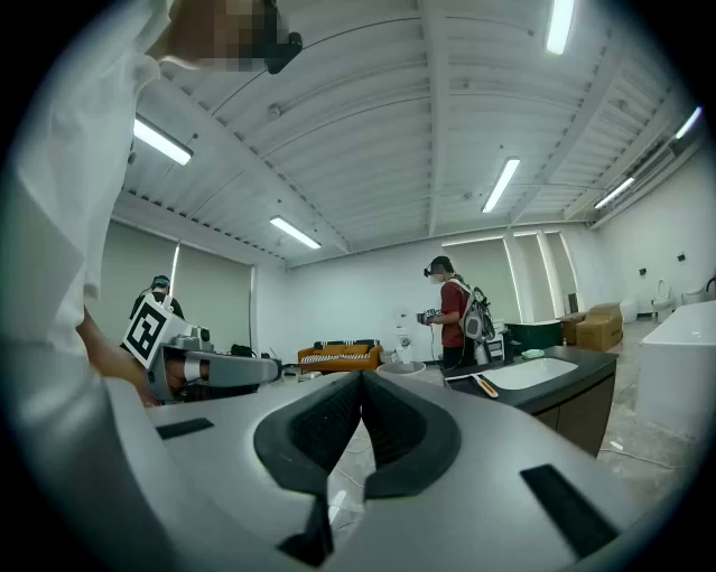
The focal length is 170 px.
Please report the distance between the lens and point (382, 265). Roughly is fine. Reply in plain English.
The distance from the camera to point (382, 265) is 13 ft.

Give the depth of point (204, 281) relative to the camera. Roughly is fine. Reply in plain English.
From the lens, point (204, 281) is about 9 ft away.

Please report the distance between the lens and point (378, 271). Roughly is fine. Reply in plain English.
The z-distance from the camera to point (378, 271) is 13 ft.

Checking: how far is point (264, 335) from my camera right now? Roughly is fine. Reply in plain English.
Looking through the camera, point (264, 335) is about 12 ft away.

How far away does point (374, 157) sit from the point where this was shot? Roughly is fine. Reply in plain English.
The camera sees point (374, 157) at a depth of 6 ft.

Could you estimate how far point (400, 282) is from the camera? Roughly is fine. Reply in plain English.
The camera's distance to point (400, 282) comes out to 12 ft.

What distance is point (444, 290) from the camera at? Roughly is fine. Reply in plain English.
The camera is separated from point (444, 290) by 5 ft.

